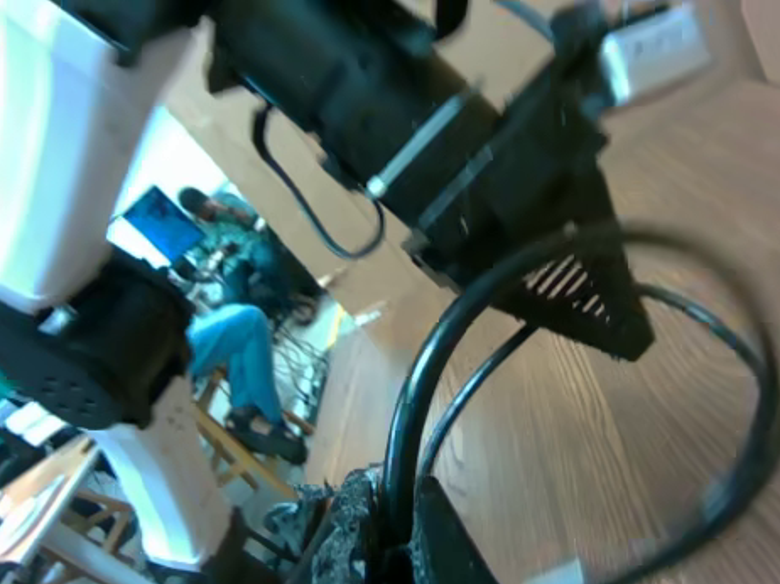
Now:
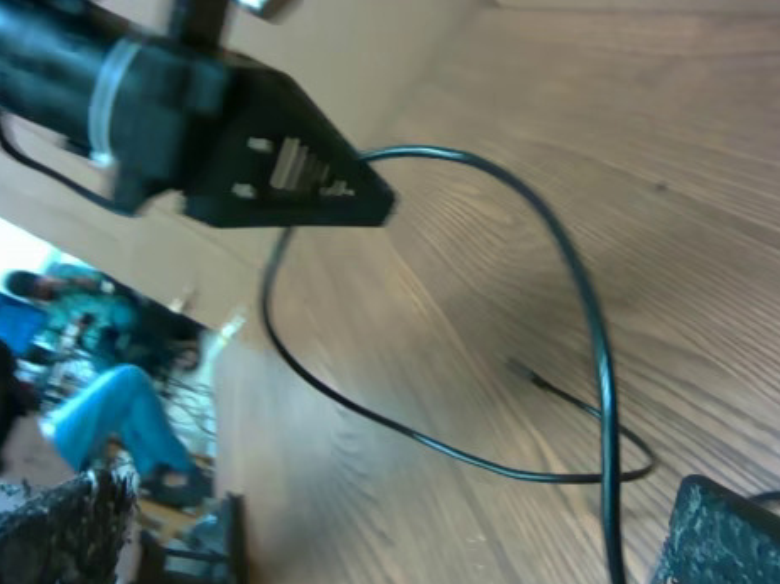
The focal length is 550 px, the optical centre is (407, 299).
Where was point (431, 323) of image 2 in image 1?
[589, 409]
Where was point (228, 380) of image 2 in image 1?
[347, 370]
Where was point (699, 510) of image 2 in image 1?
on the gripper
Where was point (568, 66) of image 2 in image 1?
out of view
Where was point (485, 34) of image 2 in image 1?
[739, 107]
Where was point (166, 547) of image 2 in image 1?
[248, 525]
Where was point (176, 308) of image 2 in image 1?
[322, 281]
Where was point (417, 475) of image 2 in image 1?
[527, 575]
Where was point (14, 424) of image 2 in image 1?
[170, 382]
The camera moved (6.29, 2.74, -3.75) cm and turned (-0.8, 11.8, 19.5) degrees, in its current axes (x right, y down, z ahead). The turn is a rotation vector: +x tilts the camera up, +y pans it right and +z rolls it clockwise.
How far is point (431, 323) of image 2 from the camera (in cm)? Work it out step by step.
Same point in image 1: (589, 409)
Lens distortion: small
With the camera's turn undone = (589, 409) rotated by (0.8, -11.8, -19.5) degrees = (495, 351)
Disparity in x = 495 - 431 = 64 px
Pixels from centre = 495 - 407 = 88 px
Depth = (focal length · move right - pixels from centre · move ahead) / disparity = (550 · 6.29 - 88 · (-3.75)) / 64 = (3459.5 - (-330)) / 64 = 3789.5 / 64 = 59.2 cm
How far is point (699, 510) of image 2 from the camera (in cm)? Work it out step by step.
Same point in image 1: it moves with the camera, so can't triangulate
Depth by eye ≈ 8.6 cm
